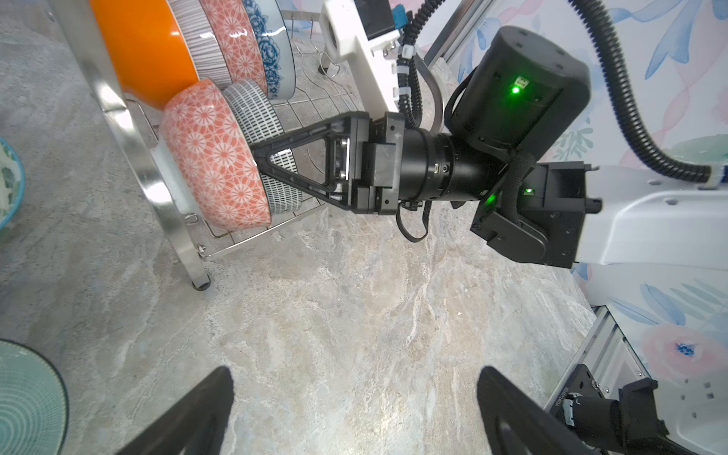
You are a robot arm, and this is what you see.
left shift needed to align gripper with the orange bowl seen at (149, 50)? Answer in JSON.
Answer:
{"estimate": true}
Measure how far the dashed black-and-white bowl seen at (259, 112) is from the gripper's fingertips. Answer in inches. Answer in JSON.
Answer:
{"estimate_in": 6.9}
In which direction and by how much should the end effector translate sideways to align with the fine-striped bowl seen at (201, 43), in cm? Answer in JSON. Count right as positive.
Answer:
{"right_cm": -12.6}
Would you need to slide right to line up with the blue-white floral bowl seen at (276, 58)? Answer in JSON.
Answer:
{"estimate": false}
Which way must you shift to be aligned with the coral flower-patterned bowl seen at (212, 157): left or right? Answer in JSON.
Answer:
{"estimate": "left"}
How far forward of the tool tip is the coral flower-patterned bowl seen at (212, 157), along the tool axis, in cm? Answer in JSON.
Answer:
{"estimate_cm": 11.0}
